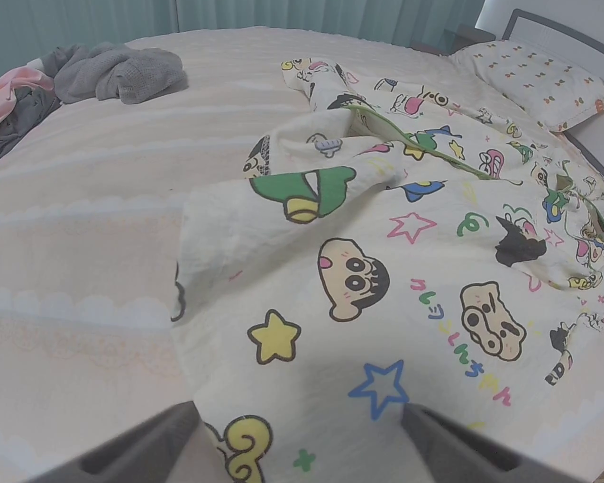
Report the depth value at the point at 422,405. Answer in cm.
approx. 7.9 cm

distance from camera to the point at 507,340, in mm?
approx. 103 mm

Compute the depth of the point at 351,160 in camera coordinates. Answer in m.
approx. 0.135 m

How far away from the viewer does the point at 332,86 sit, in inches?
approx. 8.3 in

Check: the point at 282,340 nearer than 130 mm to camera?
yes

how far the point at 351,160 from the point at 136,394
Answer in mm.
approx. 153 mm

